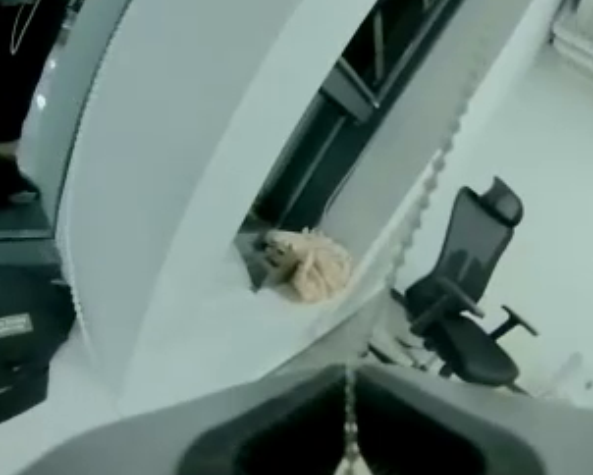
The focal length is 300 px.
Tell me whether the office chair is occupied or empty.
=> The office chair is empty, with nobody sitting in it.
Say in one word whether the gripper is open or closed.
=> Closed
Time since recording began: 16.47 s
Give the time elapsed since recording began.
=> 16.47 s
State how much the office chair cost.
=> I can't tell the chair's price from a photo.
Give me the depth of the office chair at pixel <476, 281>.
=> 1.34 m
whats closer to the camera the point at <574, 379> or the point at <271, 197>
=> the point at <271, 197>
